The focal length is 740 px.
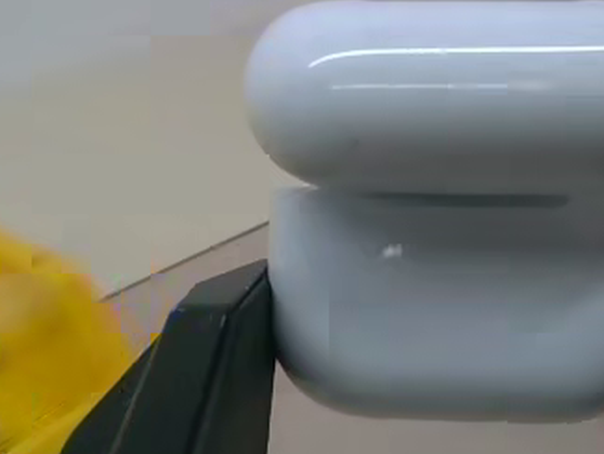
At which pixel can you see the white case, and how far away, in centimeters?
(467, 198), 8.4 centimeters

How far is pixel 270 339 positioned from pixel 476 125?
3.9 centimetres

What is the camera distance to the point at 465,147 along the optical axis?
7.4 cm

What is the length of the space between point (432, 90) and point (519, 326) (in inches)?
1.19

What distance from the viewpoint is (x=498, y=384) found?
3.32 inches

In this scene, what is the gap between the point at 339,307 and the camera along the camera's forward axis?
0.087 metres

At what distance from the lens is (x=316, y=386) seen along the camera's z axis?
0.091m

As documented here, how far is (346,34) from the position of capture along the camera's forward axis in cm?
7.5

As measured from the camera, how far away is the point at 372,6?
0.257 ft

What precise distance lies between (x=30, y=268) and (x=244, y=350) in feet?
0.697

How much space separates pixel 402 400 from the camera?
0.289 feet

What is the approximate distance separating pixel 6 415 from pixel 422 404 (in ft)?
0.814

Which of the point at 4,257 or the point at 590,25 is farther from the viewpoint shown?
the point at 4,257

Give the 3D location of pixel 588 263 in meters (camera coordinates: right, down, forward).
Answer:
(0.033, 0.004, 0.081)

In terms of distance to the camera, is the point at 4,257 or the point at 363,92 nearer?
the point at 363,92

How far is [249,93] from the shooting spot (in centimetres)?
8.0

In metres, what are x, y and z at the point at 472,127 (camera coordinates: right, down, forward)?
(0.017, -0.010, 0.072)

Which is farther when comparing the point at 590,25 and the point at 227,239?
the point at 227,239
